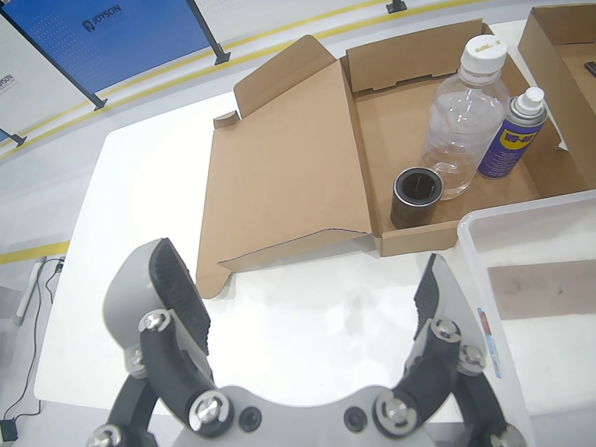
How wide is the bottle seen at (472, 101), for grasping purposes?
6.1 centimeters
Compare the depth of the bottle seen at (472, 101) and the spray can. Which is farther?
the spray can
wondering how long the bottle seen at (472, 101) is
12.6 centimeters
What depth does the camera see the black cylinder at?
28.4 centimeters
